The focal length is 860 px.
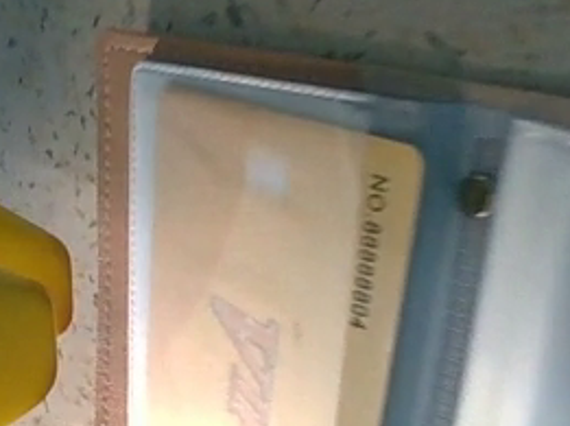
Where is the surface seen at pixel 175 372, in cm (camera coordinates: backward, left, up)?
(-16.3, 2.1, -3.1)

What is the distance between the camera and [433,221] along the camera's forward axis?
0.411 ft

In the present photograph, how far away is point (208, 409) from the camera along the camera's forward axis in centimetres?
15.9

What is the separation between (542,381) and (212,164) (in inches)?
2.50

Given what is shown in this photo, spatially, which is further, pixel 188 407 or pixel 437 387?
pixel 188 407

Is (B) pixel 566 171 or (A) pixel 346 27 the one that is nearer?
(B) pixel 566 171

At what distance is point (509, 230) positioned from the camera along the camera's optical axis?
11.9 centimetres

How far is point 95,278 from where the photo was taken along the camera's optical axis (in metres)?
0.190

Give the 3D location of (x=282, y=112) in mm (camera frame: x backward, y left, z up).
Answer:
(-137, 1, 16)

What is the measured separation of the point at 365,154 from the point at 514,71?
0.075ft

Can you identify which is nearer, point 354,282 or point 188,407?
point 354,282

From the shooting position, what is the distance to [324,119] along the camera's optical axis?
133 mm

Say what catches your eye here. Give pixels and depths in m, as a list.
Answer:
- card (252, 304): 0.147 m

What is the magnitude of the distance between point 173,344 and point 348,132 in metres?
0.057

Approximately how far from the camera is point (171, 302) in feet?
0.523

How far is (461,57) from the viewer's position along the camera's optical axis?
128mm

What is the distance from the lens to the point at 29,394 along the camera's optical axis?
0.336 feet
